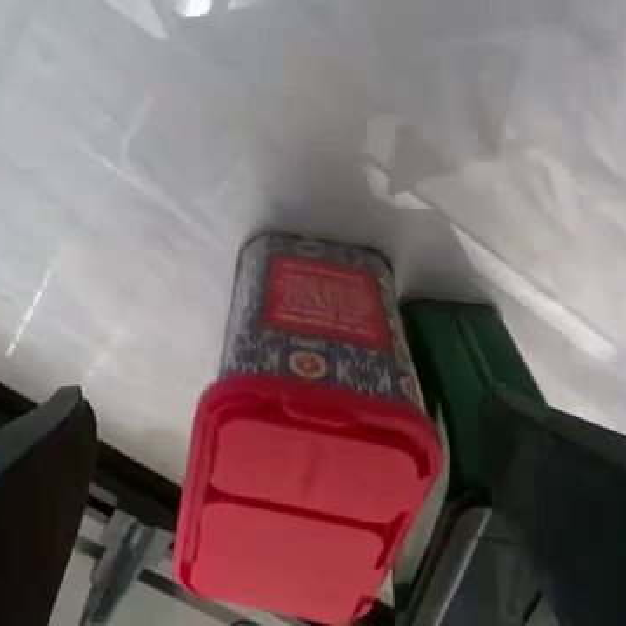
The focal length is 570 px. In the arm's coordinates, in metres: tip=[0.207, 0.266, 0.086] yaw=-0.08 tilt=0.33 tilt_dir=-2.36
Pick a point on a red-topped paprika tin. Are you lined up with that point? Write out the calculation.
Red-topped paprika tin: at (315, 446)
Going straight down, the gripper lands at: (284, 417)
Gap right in the picture: about 0.007 m
Gap up in the picture: about 0.001 m
Picture right, in the arm's axes = (cos(yaw), sin(yaw)) = (cos(-0.08), sin(-0.08)) = (0.997, -0.080)
Picture up, in the arm's axes = (-sin(yaw), cos(yaw)) = (0.080, 0.997)
Move = gap right * picture right + gap up * picture up = 0.007 * (0.997, -0.080) + 0.001 * (0.080, 0.997) = (0.007, 0.000) m
Goal = tip + move = (0.207, 0.266) + (0.007, 0.000) = (0.214, 0.266) m
Length of the move = sqrt(0.007^2 + 0.000^2) = 0.007 m
Lined up (within 0.02 m)? 0.007 < 0.02, so yes
